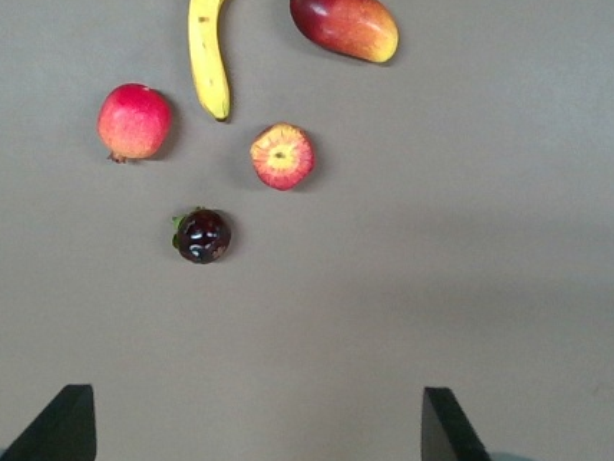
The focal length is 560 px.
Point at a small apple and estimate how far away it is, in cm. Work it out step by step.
Location: (283, 160)
Edge pixels: (256, 173), (309, 138)
Apparent size = √((309 − 256)² + (173 − 138)²) = 64 px
Real size ≈ 6.6 cm
Depth = focal length × real size / apparent size = 560 × 6.6 / 64 = 57.8 cm
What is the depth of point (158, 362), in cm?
67.3
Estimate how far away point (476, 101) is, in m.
0.623
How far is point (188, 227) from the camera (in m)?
0.607
